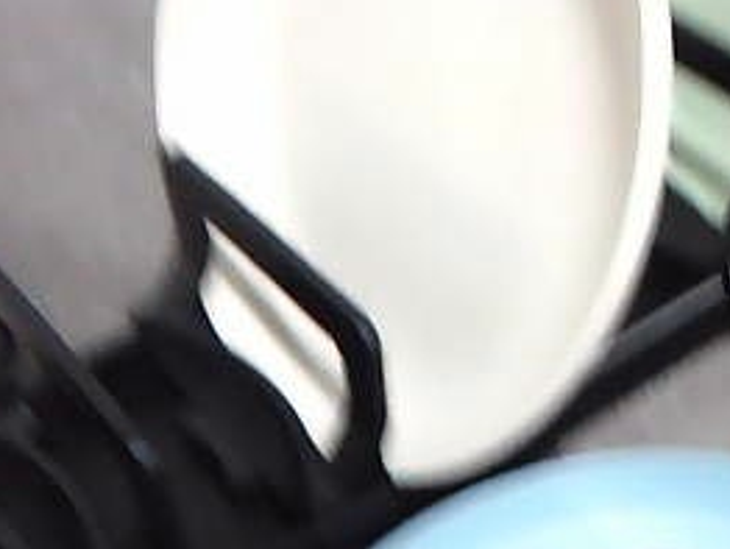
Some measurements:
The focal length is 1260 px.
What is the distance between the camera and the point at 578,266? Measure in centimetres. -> Roughly 30.7 centimetres
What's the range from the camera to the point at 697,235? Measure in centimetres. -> Roughly 41.2 centimetres
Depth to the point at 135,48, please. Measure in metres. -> Roughly 0.601 metres
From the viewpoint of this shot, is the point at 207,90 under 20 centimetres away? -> No
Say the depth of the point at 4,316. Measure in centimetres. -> Roughly 34.9 centimetres
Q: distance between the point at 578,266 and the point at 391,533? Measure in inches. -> Roughly 3.8 inches
